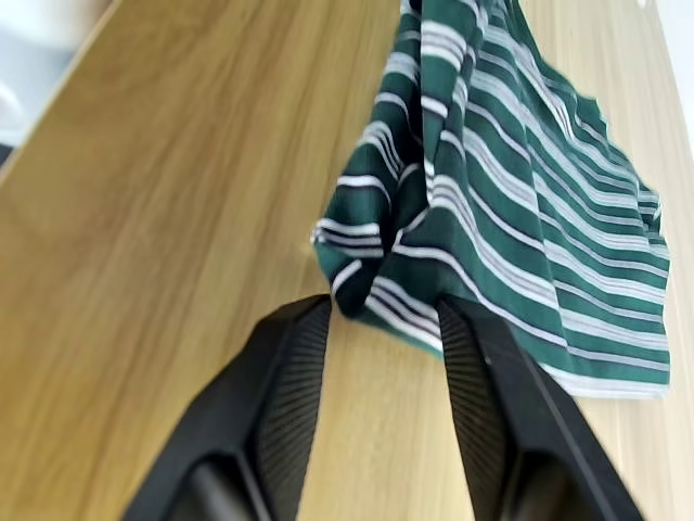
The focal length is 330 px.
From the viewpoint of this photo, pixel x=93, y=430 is 9cm away.
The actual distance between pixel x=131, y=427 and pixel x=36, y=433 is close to 2cm.
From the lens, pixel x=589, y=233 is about 24cm away.
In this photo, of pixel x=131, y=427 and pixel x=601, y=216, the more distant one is pixel x=601, y=216.
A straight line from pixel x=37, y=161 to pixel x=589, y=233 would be 30cm long.
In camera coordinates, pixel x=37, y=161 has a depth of 9cm.
